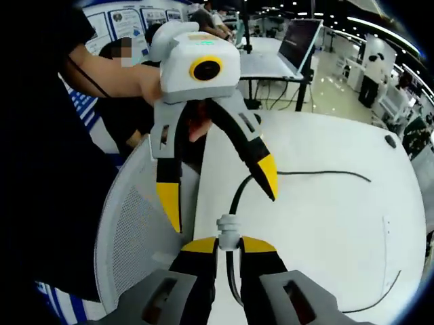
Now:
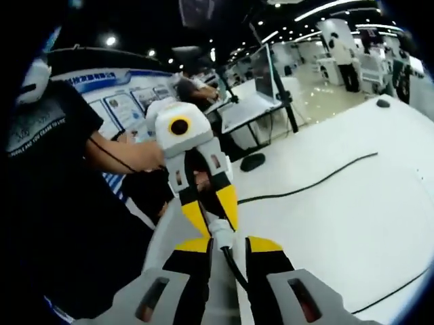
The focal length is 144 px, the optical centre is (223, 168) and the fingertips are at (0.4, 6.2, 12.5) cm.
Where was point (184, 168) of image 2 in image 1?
[177, 125]
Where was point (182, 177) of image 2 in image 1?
[169, 135]
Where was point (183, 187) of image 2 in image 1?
[165, 156]
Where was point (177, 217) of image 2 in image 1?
[146, 166]
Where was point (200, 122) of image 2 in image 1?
[234, 71]
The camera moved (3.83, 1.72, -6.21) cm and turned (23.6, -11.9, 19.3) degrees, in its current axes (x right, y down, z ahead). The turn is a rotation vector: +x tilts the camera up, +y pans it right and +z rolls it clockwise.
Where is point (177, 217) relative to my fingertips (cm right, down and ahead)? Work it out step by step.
Same point in image 1: (146, 166)
Lens distortion: too large to triangulate
Estimated depth ≈ 32.0 cm
Right of the camera ≈ -11.1 cm
Down from the camera ≈ 11.8 cm
Offset = (right, down, depth) − fingertips = (-11.1, 11.8, 32.0) − (0.4, 6.2, 12.5) = (-11.5, 5.6, 19.5) cm
Would closing now pinch that exact spot? no
